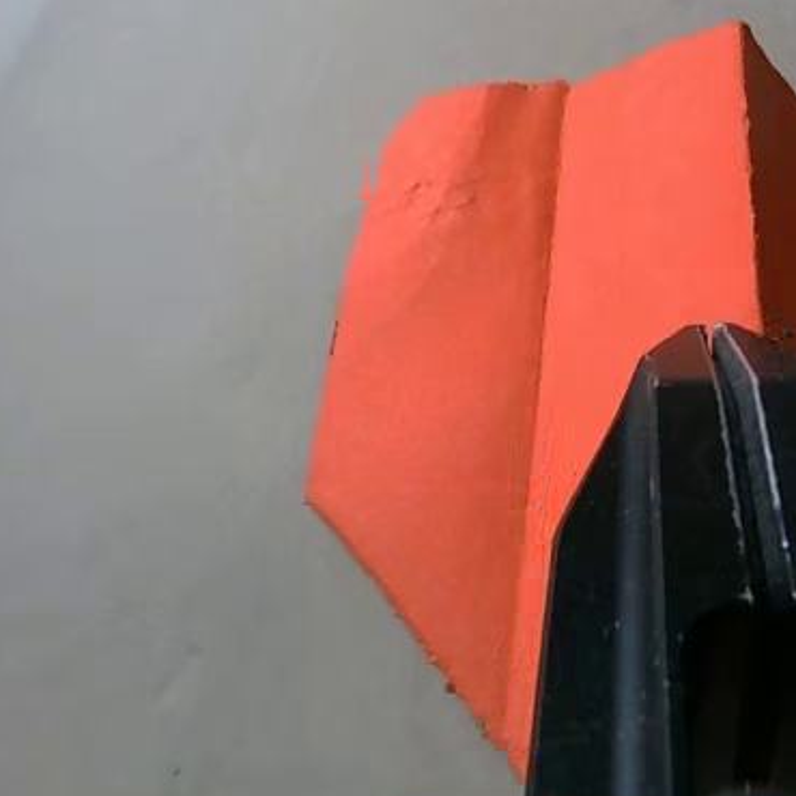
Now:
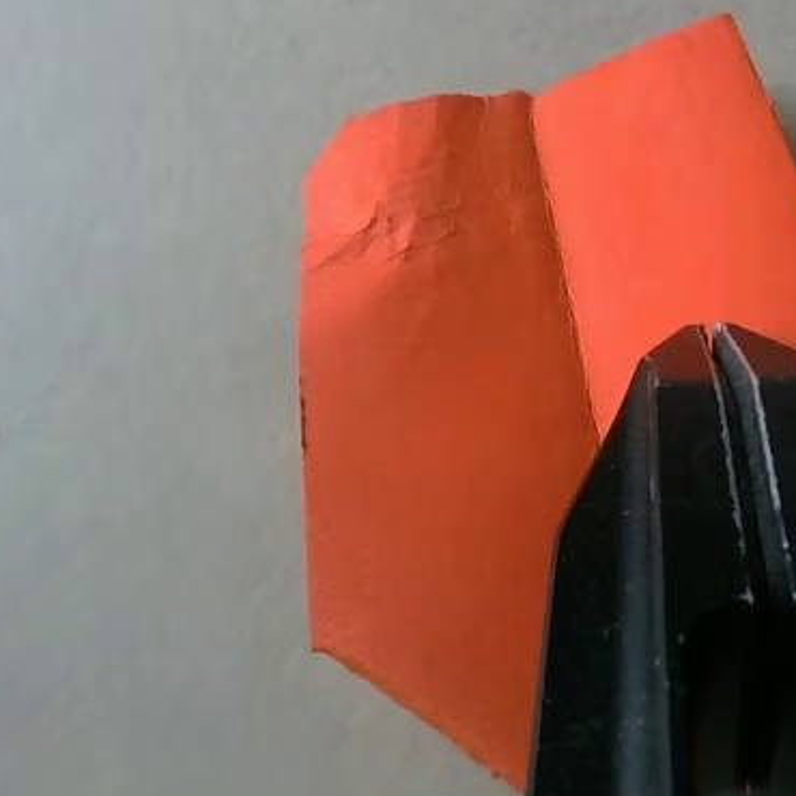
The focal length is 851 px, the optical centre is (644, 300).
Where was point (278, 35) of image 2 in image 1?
[612, 25]
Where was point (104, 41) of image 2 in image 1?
[467, 6]
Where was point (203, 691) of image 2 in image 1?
hidden
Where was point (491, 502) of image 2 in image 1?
out of view
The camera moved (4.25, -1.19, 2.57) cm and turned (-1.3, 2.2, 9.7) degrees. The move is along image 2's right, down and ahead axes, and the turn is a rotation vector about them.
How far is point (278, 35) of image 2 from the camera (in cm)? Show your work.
Match in image 1: (612, 25)
Lens distortion: small
Without the rotation = (612, 25) rotated by (1.3, -2.2, -9.7) degrees = (531, 15)
Shift in x = 531 - 278 = 253 px
Pixels from centre = 531 - 644 = -113 px
Depth = (focal length * move right - pixels from centre * move ahead) / shift = (851 * 4.25 - (-113) * 2.57) / 253 = (3616.75 - (-290.41)) / 253 = 3907.16 / 253 = 15.4 cm
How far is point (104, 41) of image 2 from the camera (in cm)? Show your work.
Match in image 1: (467, 6)
Lens distortion: too large to triangulate
Depth by eye ≈ 15.1 cm
